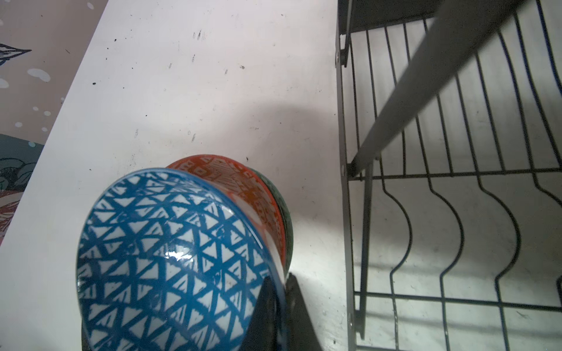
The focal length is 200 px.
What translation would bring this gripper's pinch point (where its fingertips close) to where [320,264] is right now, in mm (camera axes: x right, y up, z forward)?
(41, -34, 99)

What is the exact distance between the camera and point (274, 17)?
0.881 feet

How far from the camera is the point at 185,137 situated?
26.4 centimetres

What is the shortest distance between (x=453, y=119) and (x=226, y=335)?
24.4 centimetres

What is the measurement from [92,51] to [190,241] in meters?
0.429

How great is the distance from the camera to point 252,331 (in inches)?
2.49

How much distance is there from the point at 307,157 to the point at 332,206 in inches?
2.22

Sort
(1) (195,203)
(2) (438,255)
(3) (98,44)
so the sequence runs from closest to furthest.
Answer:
(1) (195,203), (2) (438,255), (3) (98,44)

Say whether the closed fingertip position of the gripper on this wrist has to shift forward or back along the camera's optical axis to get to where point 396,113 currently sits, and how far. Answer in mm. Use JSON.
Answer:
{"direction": "back", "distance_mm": 40}

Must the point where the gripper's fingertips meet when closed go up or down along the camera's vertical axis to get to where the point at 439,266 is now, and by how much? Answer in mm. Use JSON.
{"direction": "down", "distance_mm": 23}

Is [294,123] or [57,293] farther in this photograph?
[57,293]

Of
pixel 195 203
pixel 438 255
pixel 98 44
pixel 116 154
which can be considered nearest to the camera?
pixel 195 203

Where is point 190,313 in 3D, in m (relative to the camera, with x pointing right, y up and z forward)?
(-0.058, -0.087, 0.129)

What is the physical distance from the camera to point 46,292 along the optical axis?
0.892ft

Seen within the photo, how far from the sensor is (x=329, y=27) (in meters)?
0.244

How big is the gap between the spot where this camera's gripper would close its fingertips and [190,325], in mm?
77

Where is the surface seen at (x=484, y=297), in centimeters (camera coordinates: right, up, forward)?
(16.2, -9.3, 15.6)

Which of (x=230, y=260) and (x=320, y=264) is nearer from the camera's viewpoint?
(x=230, y=260)

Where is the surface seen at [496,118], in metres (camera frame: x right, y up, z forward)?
(0.189, 0.045, 0.172)

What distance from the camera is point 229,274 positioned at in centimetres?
13.3

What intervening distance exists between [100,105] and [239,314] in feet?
1.244

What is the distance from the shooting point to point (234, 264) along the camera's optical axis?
13.3 cm

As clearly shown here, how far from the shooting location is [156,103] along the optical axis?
0.290 m

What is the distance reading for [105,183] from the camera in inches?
11.16

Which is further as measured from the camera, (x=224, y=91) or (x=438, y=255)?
(x=224, y=91)

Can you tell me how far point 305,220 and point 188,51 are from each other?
0.285m

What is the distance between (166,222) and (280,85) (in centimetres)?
19.0
